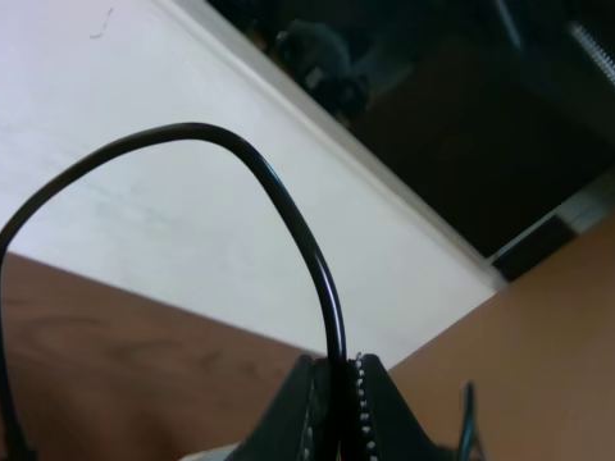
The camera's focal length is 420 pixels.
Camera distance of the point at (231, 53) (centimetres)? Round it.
Roughly 45 cm.
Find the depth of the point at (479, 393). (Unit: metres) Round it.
Roughly 0.88 m.
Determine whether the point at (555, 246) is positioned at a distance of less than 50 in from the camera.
Yes.
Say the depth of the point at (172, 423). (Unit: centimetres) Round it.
Roughly 54 cm.
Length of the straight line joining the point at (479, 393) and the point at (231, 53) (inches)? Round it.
Roughly 33 in.
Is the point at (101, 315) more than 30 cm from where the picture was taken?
Yes.
